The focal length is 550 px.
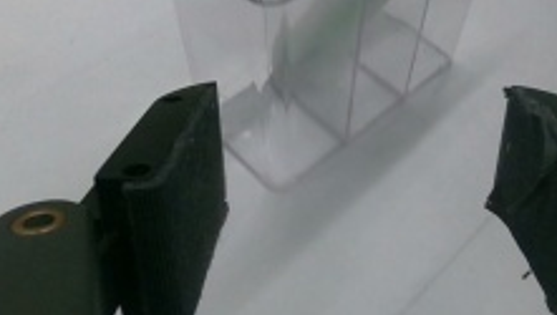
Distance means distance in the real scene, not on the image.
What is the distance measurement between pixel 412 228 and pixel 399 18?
8.6 cm

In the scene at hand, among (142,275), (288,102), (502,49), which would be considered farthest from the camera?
(502,49)

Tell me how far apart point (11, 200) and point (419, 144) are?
18.3 cm

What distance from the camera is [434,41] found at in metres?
0.255

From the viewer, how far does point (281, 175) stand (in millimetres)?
236

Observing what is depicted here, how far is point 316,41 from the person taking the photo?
0.616 ft

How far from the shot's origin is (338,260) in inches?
8.68

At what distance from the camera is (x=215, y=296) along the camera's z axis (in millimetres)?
213

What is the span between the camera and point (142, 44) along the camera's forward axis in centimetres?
30.2

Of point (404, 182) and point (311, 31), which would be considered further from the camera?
point (404, 182)

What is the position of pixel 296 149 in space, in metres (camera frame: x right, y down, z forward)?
(0.008, -0.003, 0.230)

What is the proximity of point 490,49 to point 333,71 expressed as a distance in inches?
5.17

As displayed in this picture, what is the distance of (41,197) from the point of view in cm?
24.4

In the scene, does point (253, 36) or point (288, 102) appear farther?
point (288, 102)

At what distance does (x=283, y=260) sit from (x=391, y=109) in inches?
3.81

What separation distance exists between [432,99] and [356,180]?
64 mm

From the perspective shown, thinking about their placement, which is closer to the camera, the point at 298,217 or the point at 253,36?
the point at 253,36

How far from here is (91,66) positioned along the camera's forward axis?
0.958 feet

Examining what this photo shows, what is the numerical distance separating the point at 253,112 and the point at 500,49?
0.163 m

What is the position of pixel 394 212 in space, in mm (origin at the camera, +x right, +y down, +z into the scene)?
(50, 24, 233)

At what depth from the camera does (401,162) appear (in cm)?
24.9

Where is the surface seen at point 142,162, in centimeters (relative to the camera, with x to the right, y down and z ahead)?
(-2.0, 0.1, 8.5)

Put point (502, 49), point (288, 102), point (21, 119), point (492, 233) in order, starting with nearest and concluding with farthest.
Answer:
1. point (288, 102)
2. point (492, 233)
3. point (21, 119)
4. point (502, 49)
